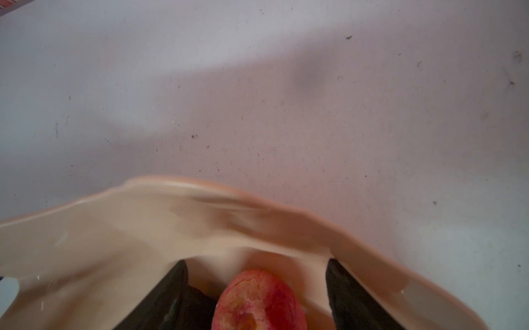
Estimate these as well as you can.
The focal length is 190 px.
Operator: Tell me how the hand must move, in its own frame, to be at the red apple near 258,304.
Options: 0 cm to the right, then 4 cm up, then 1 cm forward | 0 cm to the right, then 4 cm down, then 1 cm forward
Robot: 0 cm to the right, then 4 cm down, then 1 cm forward
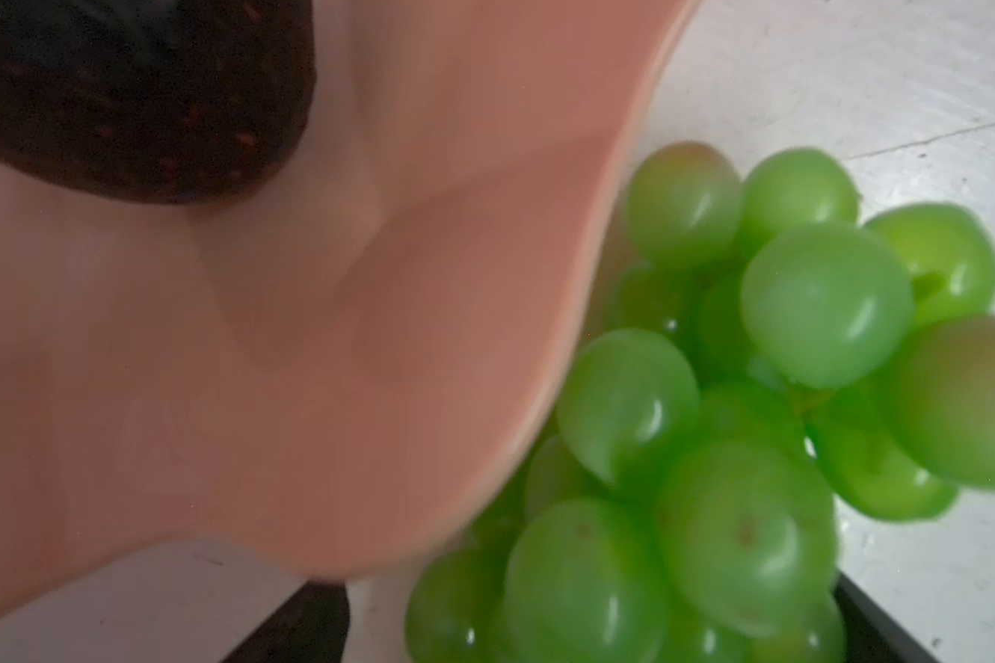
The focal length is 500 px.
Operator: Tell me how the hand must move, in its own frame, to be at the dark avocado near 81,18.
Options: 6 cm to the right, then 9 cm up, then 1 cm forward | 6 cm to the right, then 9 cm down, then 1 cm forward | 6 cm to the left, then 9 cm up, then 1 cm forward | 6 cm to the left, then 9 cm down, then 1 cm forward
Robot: 6 cm to the left, then 9 cm up, then 1 cm forward
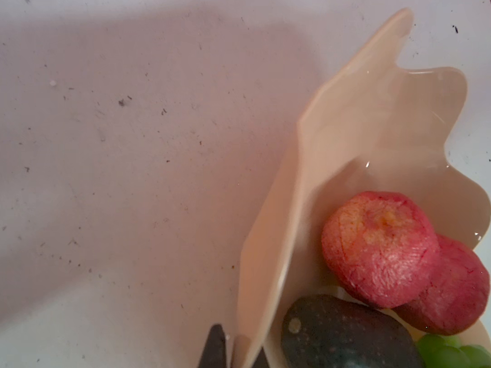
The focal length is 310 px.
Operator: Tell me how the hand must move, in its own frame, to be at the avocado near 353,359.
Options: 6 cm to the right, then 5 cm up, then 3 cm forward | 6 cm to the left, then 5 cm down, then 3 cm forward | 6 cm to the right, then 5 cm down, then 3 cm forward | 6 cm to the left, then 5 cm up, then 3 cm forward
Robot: 6 cm to the right, then 5 cm down, then 3 cm forward
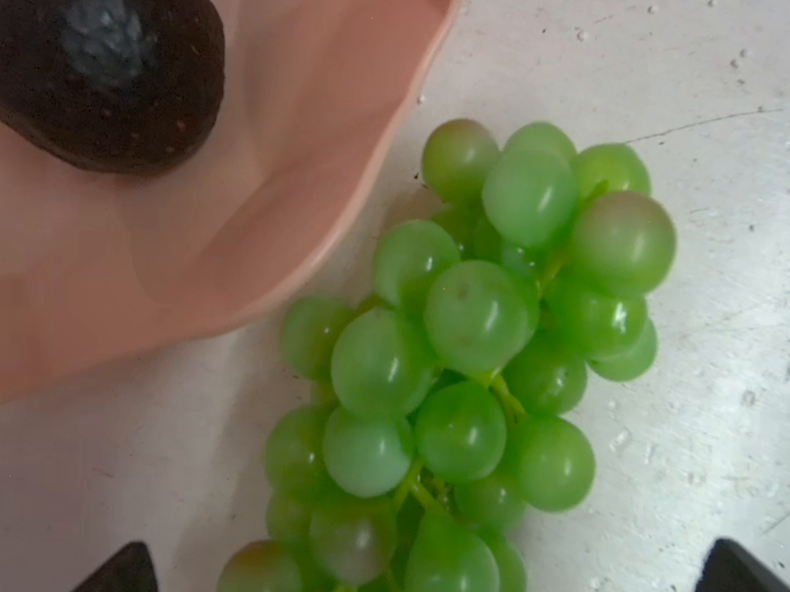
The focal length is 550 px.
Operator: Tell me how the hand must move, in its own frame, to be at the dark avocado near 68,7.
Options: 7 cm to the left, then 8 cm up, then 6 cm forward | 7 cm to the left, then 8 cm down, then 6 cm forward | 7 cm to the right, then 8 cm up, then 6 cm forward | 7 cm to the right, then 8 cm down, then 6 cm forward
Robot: 7 cm to the left, then 8 cm up, then 6 cm forward
